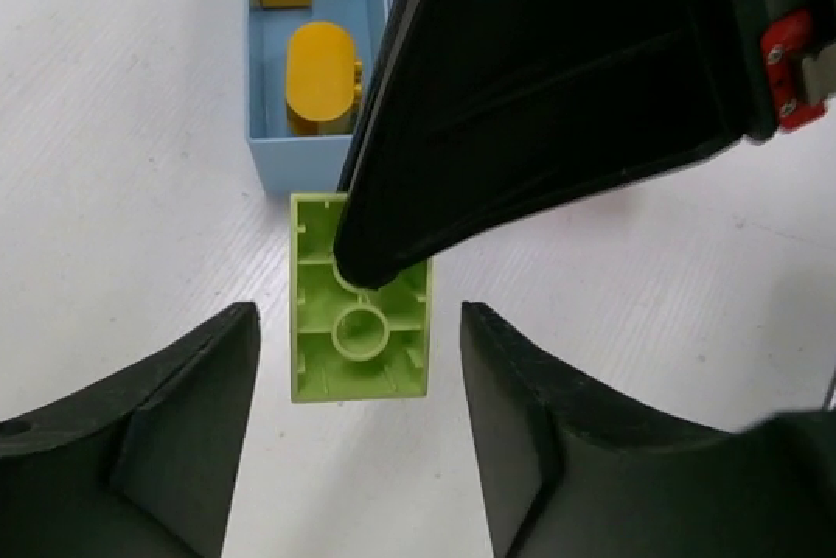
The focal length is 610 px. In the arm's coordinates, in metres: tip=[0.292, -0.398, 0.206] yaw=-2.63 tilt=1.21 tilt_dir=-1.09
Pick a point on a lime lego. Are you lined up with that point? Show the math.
Lime lego: pixel (362, 352)
Going straight down, the gripper lands at: (355, 315)
Error right in the image ≈ 0.002 m
Error up in the image ≈ -0.009 m
Image right, in the arm's axes = (cos(yaw), sin(yaw)) = (cos(-2.63), sin(-2.63)) = (-0.872, -0.490)
Image up, in the arm's axes = (-sin(yaw), cos(yaw)) = (0.490, -0.872)
Move = error right * image right + error up * image up = 0.002 * (-0.872, -0.490) + (-0.009) * (0.490, -0.872) = (-0.006, 0.007) m
New position = tip + move = (0.292, -0.398) + (-0.006, 0.007) = (0.286, -0.391) m
Distance to move = sqrt((-0.006)^2 + 0.007^2) = 0.009 m
Lined up (within 0.02 m)? 0.009 < 0.02, so yes
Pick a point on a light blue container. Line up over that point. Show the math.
Light blue container: pixel (255, 53)
Going straight down, the gripper lands at: (355, 315)
Error right in the image ≈ -0.052 m
Error up in the image ≈ 0.171 m
Image right, in the arm's axes = (cos(yaw), sin(yaw)) = (cos(-2.63), sin(-2.63)) = (-0.872, -0.490)
Image up, in the arm's axes = (-sin(yaw), cos(yaw)) = (0.490, -0.872)
Move = error right * image right + error up * image up = -0.052 * (-0.872, -0.490) + 0.171 * (0.490, -0.872) = (0.129, -0.124) m
New position = tip + move = (0.292, -0.398) + (0.129, -0.124) = (0.421, -0.522) m
Distance to move = sqrt(0.129^2 + (-0.124)^2) = 0.179 m
Already lined up (within 0.02 m)? 0.179 >= 0.02, so no
